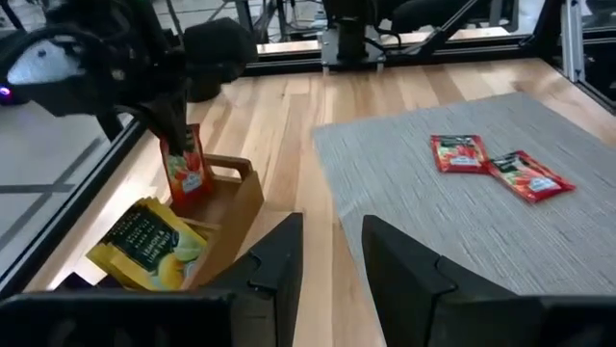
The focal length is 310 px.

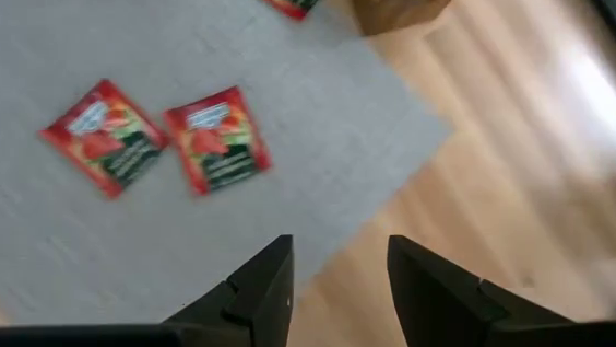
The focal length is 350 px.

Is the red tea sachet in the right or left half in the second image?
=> left
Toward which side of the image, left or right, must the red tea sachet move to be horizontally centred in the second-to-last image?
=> left
